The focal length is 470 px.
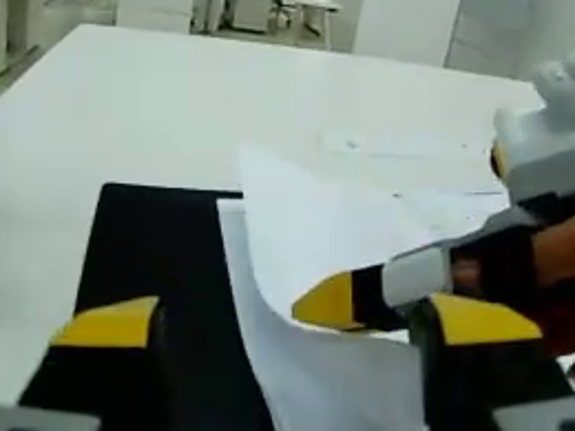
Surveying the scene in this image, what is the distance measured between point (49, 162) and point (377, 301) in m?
0.37

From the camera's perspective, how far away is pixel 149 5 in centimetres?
210.1

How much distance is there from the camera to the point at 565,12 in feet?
8.33

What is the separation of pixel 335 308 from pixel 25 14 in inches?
129.25

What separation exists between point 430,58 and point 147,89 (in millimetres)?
2765

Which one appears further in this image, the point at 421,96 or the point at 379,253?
the point at 421,96

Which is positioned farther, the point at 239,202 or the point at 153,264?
the point at 239,202

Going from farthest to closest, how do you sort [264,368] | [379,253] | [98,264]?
[379,253]
[98,264]
[264,368]

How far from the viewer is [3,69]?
7.877ft

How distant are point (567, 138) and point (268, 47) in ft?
3.18

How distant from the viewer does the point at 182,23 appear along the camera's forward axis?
218.7 cm

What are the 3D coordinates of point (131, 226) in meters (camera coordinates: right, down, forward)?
(-0.132, 0.014, 0.384)

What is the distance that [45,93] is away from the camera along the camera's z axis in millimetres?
582

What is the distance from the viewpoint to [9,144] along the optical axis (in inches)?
17.57

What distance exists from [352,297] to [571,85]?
14.3 centimetres

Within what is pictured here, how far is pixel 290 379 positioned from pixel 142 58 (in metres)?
0.71

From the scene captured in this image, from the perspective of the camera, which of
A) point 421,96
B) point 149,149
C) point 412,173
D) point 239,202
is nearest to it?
point 239,202

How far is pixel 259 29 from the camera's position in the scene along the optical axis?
15.538 feet

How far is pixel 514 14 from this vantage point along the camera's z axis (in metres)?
2.91

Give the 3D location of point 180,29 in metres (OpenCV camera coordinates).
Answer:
(-0.560, -0.931, 2.201)

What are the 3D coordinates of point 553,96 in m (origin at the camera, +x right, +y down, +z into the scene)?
(0.121, -0.047, 0.181)

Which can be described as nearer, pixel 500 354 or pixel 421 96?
pixel 500 354

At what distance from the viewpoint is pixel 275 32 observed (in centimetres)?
468.8
